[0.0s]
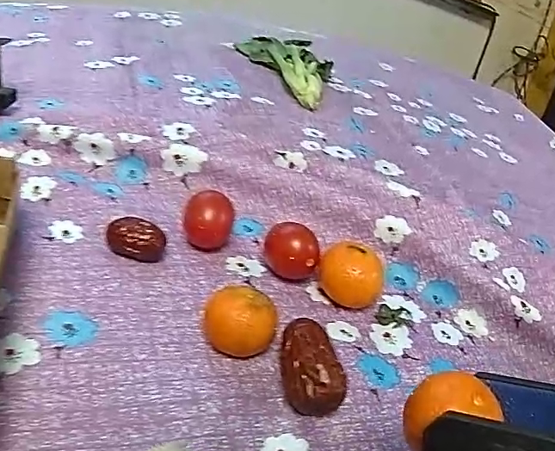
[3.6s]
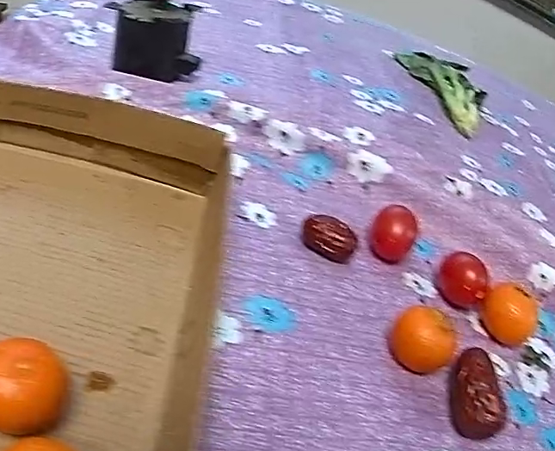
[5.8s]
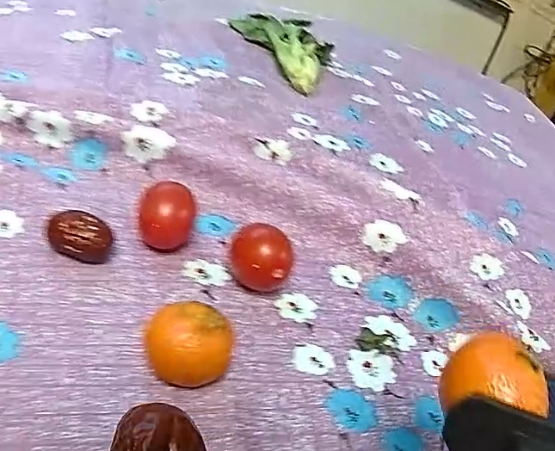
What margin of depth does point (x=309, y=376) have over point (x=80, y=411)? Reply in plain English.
Subtracting the depth of point (x=80, y=411) from that of point (x=309, y=376) gives 4.8 cm.
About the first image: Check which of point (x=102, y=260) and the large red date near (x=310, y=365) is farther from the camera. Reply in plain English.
Of point (x=102, y=260) and the large red date near (x=310, y=365), the one sitting further away is point (x=102, y=260).
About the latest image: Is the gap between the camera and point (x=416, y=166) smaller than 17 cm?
Nope
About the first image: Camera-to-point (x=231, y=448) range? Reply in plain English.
Point (x=231, y=448) lies at roughly 19.1 cm from the camera.
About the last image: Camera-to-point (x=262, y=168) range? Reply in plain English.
The distance between the camera and point (x=262, y=168) comes out to 28.9 cm.
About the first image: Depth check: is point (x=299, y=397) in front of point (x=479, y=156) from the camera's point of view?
Yep
